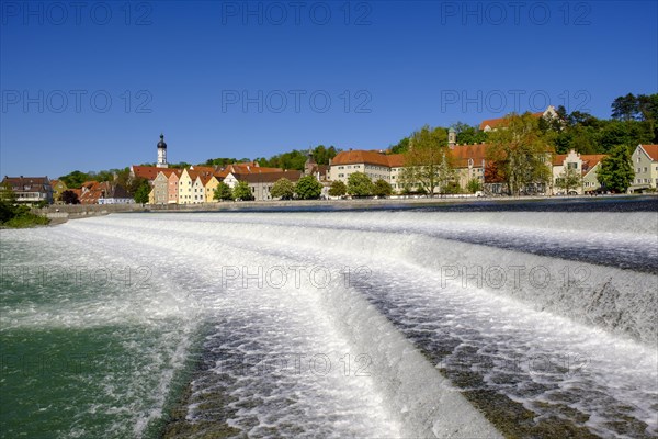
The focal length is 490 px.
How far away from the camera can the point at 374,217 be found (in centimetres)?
2378

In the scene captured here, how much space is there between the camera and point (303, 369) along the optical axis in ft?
21.0

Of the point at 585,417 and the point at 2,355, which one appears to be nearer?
the point at 585,417

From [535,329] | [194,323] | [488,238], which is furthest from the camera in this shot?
[488,238]

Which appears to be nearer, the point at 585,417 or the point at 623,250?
the point at 585,417

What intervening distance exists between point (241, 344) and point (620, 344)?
5.25 m

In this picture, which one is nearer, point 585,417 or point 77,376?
point 585,417

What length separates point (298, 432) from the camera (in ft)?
15.3

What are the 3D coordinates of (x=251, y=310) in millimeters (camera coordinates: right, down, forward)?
(-1544, 1807, 9828)

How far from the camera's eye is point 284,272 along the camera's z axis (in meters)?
12.6

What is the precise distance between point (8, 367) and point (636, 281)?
8.93 metres

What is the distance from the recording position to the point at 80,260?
18.9 metres

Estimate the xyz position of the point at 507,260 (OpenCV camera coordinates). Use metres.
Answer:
(3.44, 0.79, 9.50)

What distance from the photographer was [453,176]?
2859 inches

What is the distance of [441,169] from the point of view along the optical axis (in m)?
69.9

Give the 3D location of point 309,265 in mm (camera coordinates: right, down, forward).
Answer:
(-490, 1163, 12570)

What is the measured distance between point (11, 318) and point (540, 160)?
61243mm

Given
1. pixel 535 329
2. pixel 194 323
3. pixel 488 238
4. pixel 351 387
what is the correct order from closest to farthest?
pixel 351 387
pixel 535 329
pixel 194 323
pixel 488 238

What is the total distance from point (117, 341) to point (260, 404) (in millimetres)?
3855

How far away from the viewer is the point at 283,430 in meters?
4.72

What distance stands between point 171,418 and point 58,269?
45.3 feet

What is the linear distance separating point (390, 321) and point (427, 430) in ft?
9.46

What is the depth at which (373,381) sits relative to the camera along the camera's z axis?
5832mm
